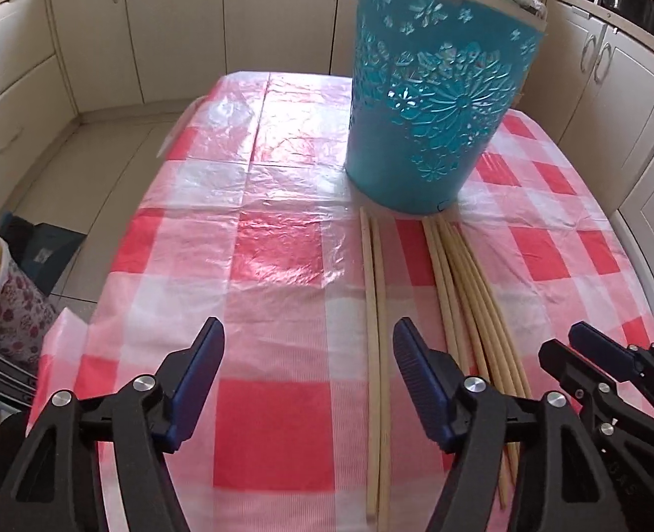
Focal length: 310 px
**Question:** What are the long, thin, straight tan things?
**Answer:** They are thin sticks that look like wood or bamboo.

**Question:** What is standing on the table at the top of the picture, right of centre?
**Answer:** It is a bucket-like container with a flower pattern on its side.

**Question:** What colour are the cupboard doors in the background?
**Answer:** Off-white or cream

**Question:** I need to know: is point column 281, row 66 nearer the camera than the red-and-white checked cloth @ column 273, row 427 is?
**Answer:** nope

